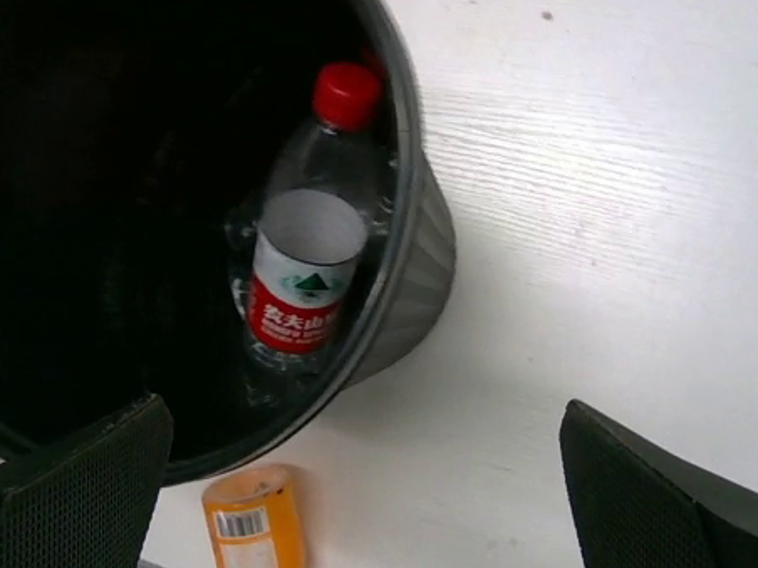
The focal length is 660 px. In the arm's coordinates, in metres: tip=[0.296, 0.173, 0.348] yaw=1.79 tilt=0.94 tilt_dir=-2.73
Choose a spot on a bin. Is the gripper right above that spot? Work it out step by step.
Bin: at (91, 84)
Where the gripper would land: (502, 372)
Gap right in the picture ≈ -0.191 m
Gap up in the picture ≈ 0.150 m
Picture right, in the arm's axes = (cos(yaw), sin(yaw)) = (cos(1.79), sin(1.79)) = (-0.217, 0.976)
Picture up, in the arm's axes = (-sin(yaw), cos(yaw)) = (-0.976, -0.217)
Move = gap right × picture right + gap up × picture up = -0.191 × (-0.217, 0.976) + 0.150 × (-0.976, -0.217) = (-0.105, -0.219) m
New position = tip + move = (0.296, 0.173) + (-0.105, -0.219) = (0.191, -0.046) m
Distance to move = √((-0.105)² + (-0.219)²) = 0.243 m
Lined up (within 0.02 m)? 0.243 ≥ 0.02, so no
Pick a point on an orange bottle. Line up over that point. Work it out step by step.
Orange bottle: at (250, 506)
Where the gripper would land: (502, 372)
Gap right in the picture ≈ -0.163 m
Gap up in the picture ≈ -0.092 m
Picture right, in the arm's axes = (cos(yaw), sin(yaw)) = (cos(1.79), sin(1.79)) = (-0.217, 0.976)
Picture up, in the arm's axes = (-sin(yaw), cos(yaw)) = (-0.976, -0.217)
Move = gap right × picture right + gap up × picture up = -0.163 × (-0.217, 0.976) + (-0.092) × (-0.976, -0.217) = (0.125, -0.139) m
New position = tip + move = (0.296, 0.173) + (0.125, -0.139) = (0.421, 0.034) m
Distance to move = √(0.125² + (-0.139)²) = 0.187 m
Lined up already (within 0.02 m)? 0.187 ≥ 0.02, so no
